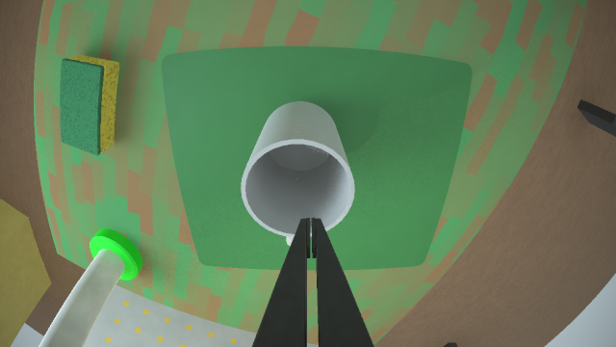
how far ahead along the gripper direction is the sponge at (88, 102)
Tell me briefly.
The sponge at (88, 102): 0.106 m.
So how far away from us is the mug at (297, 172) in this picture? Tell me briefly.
Estimated at 0.280 m.
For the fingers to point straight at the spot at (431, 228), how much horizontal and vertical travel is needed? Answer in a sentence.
Shift 0.157 m to the right and 0.122 m down.
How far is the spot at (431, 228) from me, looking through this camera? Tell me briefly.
Around 0.327 m.
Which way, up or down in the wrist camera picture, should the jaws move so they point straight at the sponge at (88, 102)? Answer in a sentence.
Head up to aim at the sponge at (88, 102).
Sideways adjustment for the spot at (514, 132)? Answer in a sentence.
That's 0.248 m to the right.
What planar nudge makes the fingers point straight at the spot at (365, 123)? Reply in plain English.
Needs 0.055 m to the right and 0.013 m up to point at the spot at (365, 123).
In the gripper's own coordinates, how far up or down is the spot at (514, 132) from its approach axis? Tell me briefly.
Should be 0.012 m up.
